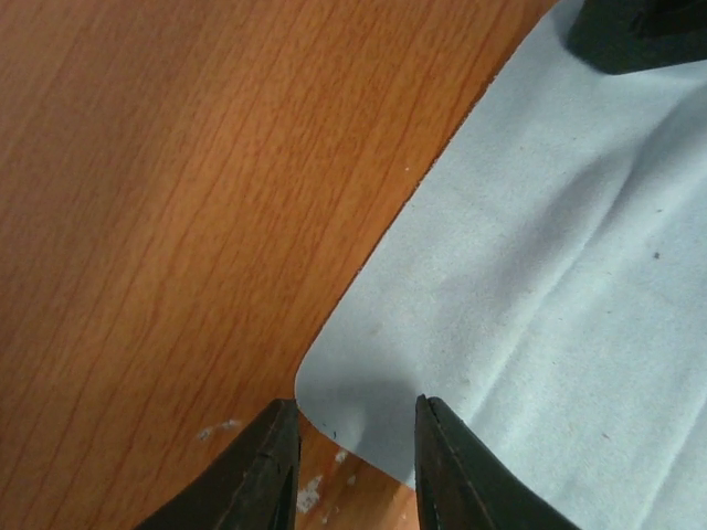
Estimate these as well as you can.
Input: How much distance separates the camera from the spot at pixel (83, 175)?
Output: 9.7 centimetres
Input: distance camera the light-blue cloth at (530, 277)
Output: 10.1 centimetres
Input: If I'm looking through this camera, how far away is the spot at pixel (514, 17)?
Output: 10.3 centimetres
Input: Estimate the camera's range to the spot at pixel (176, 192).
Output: 9.8 centimetres
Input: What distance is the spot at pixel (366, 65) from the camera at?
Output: 10.1 centimetres
